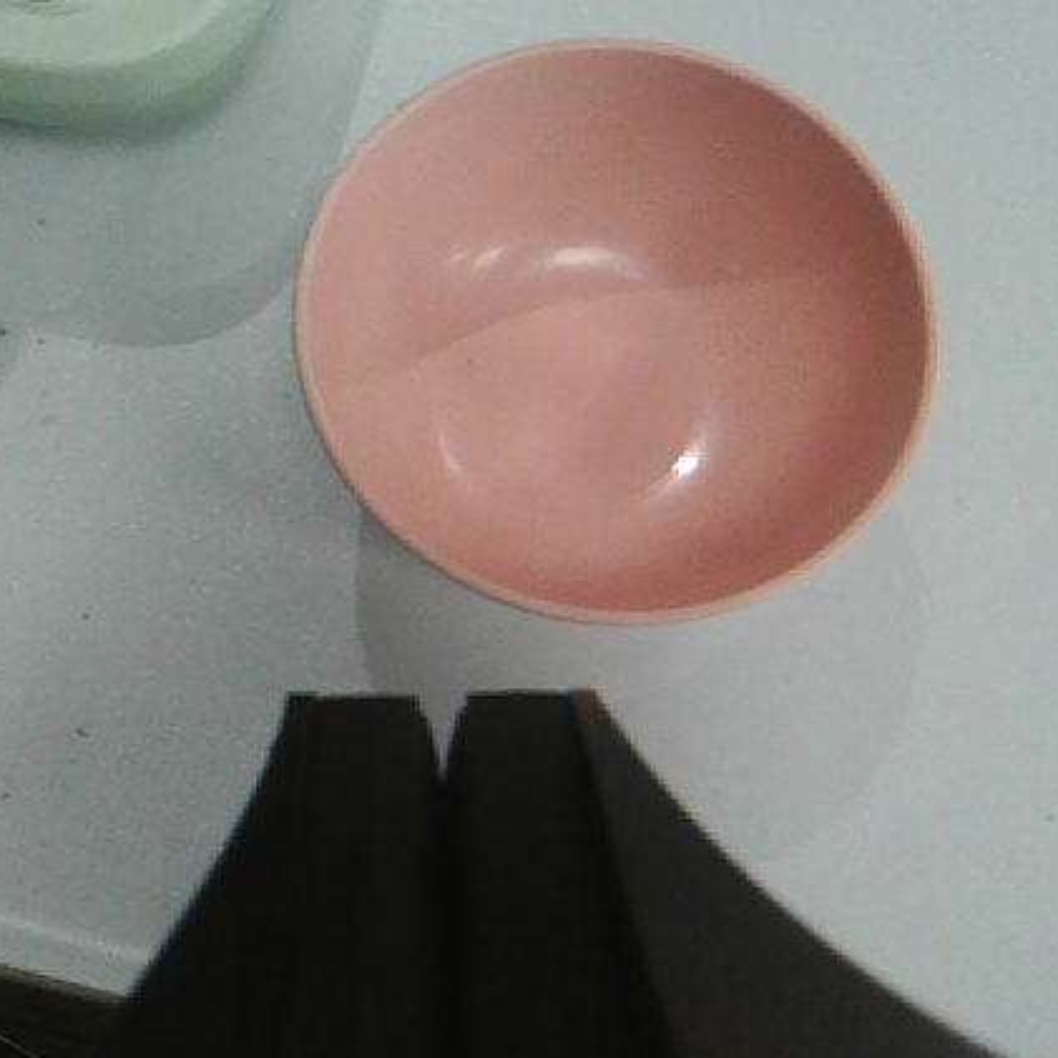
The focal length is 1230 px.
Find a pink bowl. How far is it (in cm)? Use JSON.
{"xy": [614, 320], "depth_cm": 30.0}
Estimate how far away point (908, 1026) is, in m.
0.069
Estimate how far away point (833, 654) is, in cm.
29.5
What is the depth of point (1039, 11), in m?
0.354
